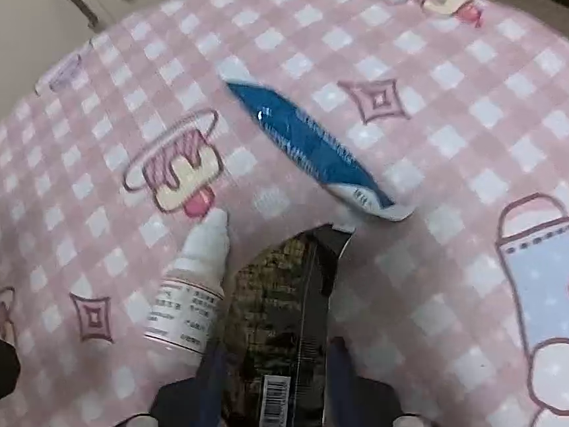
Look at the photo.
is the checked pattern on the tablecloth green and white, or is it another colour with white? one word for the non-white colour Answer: Pink
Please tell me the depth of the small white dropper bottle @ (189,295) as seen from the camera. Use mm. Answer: 136
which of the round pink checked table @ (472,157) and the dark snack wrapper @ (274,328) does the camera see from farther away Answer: round pink checked table
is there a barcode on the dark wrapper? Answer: Yes, near its lower end.
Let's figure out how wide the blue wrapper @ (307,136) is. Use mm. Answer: 18
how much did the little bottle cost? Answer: Can't tell the price of the bottle from the photo.
